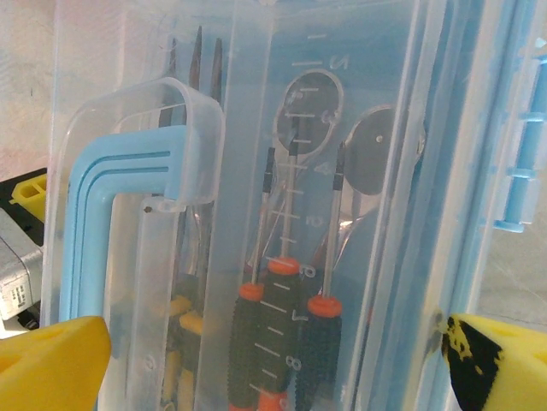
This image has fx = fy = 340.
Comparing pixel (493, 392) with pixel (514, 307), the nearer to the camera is pixel (493, 392).
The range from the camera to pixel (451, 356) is 8.9 cm.
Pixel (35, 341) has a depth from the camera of 7.5 cm.
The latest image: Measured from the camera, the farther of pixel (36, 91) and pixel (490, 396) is pixel (36, 91).
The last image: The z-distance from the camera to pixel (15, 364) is 6.6 cm.
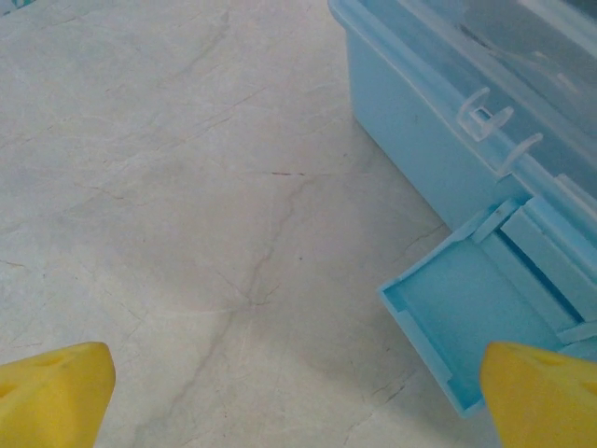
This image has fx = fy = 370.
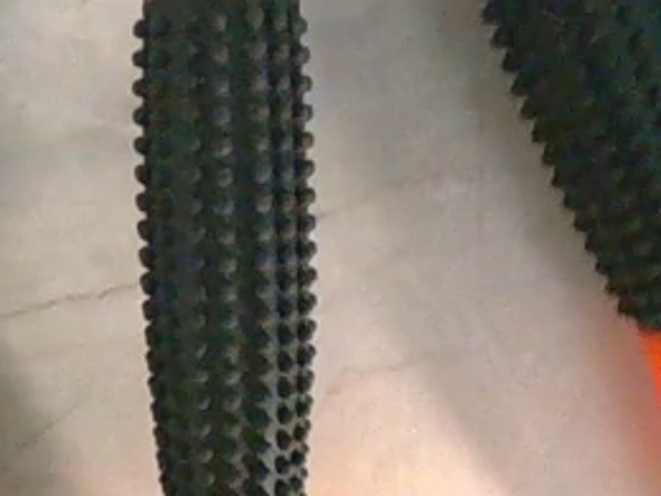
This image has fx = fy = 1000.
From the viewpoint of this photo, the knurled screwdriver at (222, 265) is 6.8 cm away.
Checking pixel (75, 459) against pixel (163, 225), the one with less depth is pixel (163, 225).
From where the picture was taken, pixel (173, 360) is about 7.1 cm away.
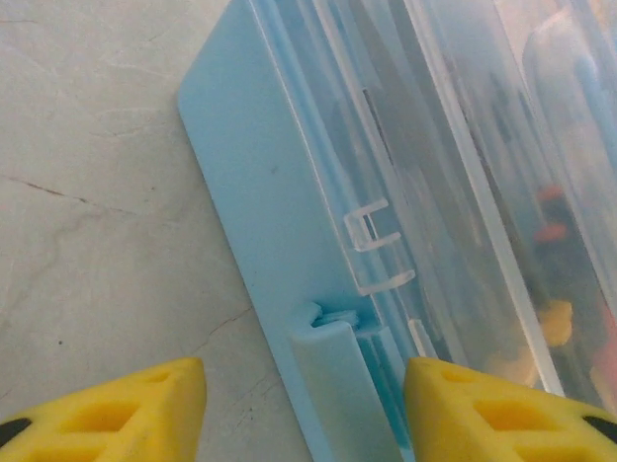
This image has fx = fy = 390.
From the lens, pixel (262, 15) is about 10.1 cm away.
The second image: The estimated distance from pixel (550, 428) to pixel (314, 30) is 23.3 cm.
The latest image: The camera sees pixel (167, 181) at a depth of 14.8 cm.
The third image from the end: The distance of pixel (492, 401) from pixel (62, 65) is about 31.3 cm.
